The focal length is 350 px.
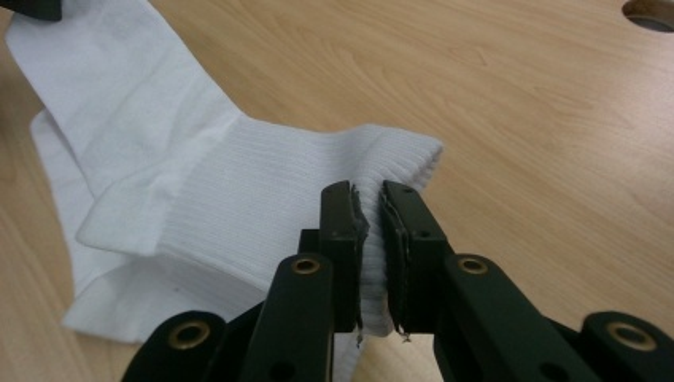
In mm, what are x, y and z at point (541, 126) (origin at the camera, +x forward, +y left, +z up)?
(216, -129, 40)

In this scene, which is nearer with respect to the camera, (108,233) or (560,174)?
(108,233)

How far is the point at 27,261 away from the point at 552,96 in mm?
337

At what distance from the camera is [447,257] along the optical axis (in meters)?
0.073

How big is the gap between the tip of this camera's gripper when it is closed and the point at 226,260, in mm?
51

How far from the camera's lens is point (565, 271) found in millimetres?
165

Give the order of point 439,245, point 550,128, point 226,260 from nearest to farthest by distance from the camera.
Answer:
point 439,245, point 226,260, point 550,128

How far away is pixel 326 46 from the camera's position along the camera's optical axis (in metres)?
0.278

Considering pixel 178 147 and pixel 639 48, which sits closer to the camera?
pixel 178 147

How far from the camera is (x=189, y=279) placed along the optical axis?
5.45 inches

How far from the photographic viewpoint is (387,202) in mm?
91

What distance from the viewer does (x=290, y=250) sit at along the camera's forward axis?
0.393ft

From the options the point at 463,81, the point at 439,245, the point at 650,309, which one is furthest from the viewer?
the point at 463,81

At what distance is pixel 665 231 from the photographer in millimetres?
172

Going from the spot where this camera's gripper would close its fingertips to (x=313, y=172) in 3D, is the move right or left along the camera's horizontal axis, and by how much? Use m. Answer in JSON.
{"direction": "left", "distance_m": 0.018}

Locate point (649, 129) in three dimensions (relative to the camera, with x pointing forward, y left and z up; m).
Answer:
(0.207, -0.189, 0.037)

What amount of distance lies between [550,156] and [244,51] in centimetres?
23.9

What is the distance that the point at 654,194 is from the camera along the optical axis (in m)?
0.184

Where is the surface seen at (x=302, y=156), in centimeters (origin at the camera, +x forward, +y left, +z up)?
(14.9, 1.4, 1.4)

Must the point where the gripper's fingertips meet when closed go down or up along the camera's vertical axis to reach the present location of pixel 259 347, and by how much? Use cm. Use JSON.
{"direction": "down", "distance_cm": 1.7}

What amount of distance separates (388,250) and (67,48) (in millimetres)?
224

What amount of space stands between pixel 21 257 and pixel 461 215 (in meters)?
0.249

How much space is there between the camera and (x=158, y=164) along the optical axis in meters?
0.165

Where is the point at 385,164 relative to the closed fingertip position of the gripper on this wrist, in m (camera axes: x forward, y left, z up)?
(0.003, -0.008, 0.015)

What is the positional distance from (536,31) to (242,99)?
233 mm

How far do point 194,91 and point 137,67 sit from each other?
0.143 feet

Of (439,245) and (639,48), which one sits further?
(639,48)
